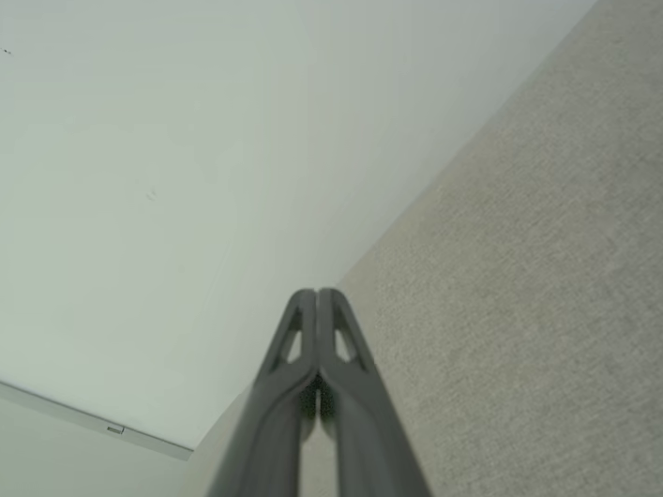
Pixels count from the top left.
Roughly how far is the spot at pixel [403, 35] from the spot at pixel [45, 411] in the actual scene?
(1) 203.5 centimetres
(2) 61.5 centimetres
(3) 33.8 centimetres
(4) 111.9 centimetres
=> (4) 111.9 centimetres
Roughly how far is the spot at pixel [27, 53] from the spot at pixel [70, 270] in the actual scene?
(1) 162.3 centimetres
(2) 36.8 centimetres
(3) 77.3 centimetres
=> (2) 36.8 centimetres
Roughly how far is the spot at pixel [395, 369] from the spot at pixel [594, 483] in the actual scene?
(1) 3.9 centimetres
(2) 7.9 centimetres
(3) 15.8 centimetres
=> (3) 15.8 centimetres
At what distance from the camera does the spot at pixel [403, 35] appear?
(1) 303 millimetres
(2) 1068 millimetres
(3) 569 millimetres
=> (3) 569 millimetres
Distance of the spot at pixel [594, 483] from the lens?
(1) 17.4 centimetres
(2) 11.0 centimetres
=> (1) 17.4 centimetres
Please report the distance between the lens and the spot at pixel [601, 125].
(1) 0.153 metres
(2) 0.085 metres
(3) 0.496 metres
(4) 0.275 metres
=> (4) 0.275 metres
